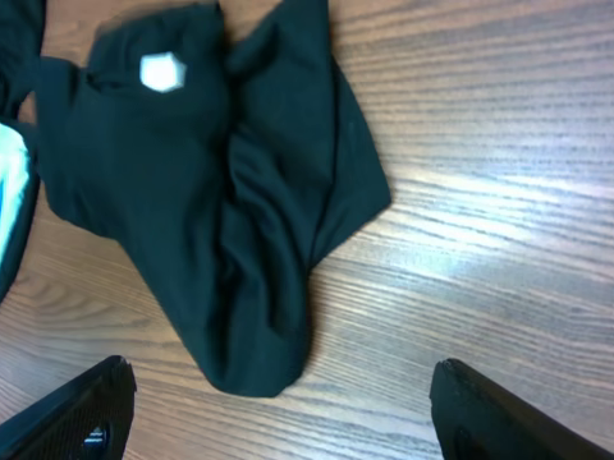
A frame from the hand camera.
Operator: Measure the sideways offset of the white tag seen at (161,68) from the jaws.
A: right 4 inches B: left 4 inches
Robot: B
Operator: Is the black garment seen at (221,173) further left than the gripper is?
A: No B: Yes
Robot: B
Operator: What's the remaining forward stroke to the black garment seen at (221,173)?
A: 8 inches B: 16 inches
Robot: A
Operator: how much further forward from fingertips to the white tag seen at (161,68)
A: 19 inches B: 6 inches C: 34 inches D: 11 inches
Robot: D
